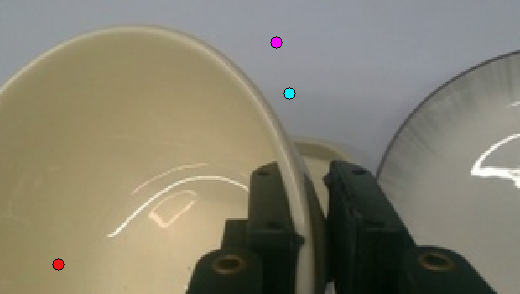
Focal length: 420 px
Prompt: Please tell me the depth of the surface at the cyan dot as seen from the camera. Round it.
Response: Around 29 centimeters

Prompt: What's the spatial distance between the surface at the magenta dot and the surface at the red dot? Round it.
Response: Around 20 centimeters

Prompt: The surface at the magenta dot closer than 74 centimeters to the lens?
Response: Yes

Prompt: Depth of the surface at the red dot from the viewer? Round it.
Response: Around 17 centimeters

